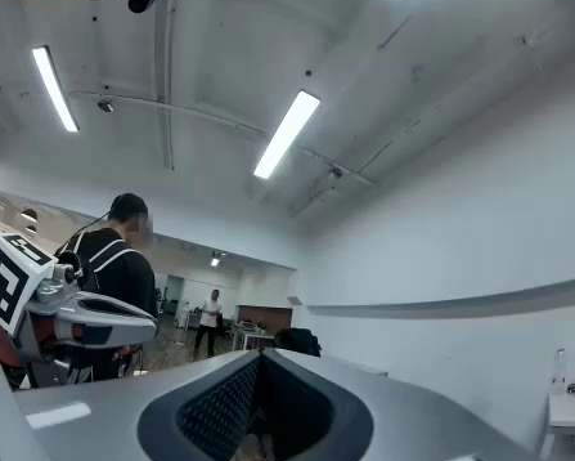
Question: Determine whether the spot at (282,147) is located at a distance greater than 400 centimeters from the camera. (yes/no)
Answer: no

